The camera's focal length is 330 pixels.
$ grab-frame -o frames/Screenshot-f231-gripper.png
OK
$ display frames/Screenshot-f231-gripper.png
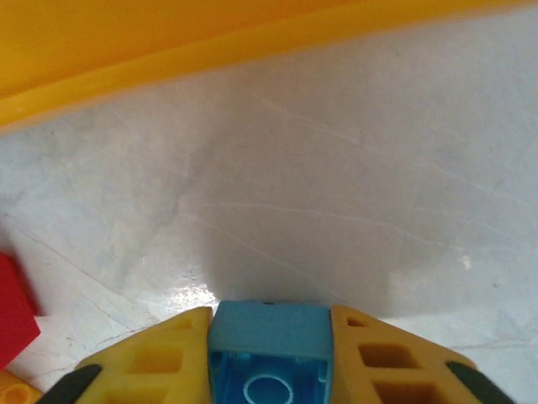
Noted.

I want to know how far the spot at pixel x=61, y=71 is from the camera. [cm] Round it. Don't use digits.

eight centimetres

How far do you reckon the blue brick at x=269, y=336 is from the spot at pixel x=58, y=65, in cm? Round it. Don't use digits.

eight centimetres

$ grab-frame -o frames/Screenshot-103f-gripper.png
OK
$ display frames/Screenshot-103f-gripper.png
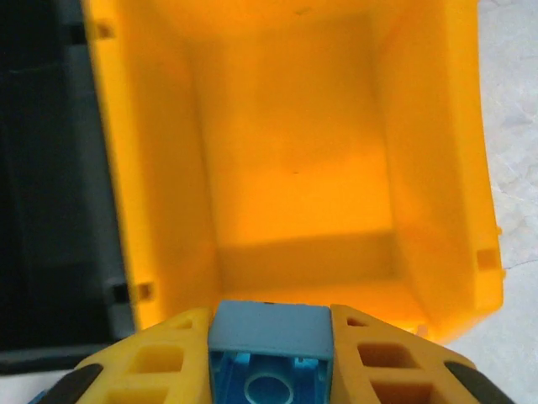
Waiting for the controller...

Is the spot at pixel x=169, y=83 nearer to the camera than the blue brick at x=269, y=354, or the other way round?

the blue brick at x=269, y=354

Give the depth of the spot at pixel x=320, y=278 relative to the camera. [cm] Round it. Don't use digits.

eighteen centimetres

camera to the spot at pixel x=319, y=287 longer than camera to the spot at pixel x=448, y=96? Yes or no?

yes

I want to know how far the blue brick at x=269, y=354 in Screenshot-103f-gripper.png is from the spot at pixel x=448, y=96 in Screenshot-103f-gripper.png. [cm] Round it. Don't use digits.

nine centimetres

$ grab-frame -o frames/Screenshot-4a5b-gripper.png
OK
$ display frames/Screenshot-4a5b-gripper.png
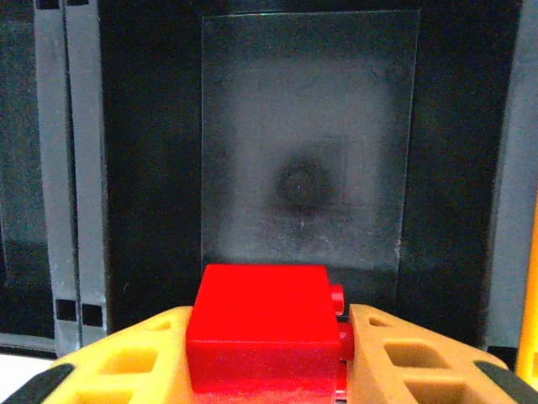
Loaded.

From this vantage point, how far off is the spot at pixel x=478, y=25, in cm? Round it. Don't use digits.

nine centimetres

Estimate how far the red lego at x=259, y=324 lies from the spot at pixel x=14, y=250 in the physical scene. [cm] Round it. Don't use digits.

eighteen centimetres

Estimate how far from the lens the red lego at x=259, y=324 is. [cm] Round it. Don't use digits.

eight centimetres

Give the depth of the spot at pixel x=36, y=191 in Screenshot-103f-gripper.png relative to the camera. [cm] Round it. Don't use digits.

nineteen centimetres

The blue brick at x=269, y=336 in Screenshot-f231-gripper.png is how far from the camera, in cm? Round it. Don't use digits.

eight centimetres

